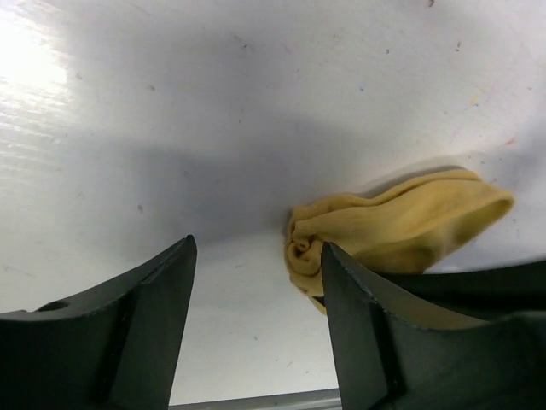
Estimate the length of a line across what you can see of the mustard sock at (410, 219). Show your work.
Real span ≈ 12.0 cm
Edges: (289, 268), (492, 186)
Span in the image = √((492 - 289)² + (268 - 186)²) = 219 px
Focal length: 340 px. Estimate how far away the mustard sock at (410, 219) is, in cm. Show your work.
Depth = focal length · real span / span in the image = 340 · 12.0 / 219 = 18.6 cm
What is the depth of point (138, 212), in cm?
14.4
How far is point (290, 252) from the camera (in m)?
0.17
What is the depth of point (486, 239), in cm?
24.2
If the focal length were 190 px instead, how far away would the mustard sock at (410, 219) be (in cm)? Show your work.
Depth = focal length · real span / span in the image = 190 · 12.0 / 219 = 10.4 cm
